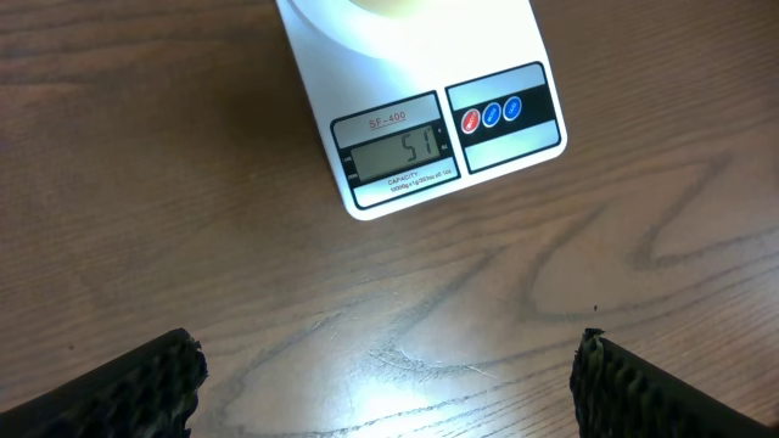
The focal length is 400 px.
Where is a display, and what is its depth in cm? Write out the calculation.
Position in the image: (407, 150)
Edge pixels: (356, 165), (435, 140)
Apparent size = sqrt((435 - 356)^2 + (165 - 140)^2) = 83 px
Actual size ≈ 5.0 cm
Distance from the camera = focal length * actual size / apparent size = 400 * 5.0 / 83 = 24.1 cm
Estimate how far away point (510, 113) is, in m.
0.25
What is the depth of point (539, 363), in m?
0.27
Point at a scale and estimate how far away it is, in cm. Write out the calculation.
Position in the image: (426, 72)
Edge pixels: (314, 113), (541, 39)
Apparent size = sqrt((541 - 314)^2 + (113 - 39)^2) = 239 px
Actual size ≈ 15.1 cm
Distance from the camera = focal length * actual size / apparent size = 400 * 15.1 / 239 = 25.3 cm
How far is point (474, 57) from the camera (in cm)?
24.2
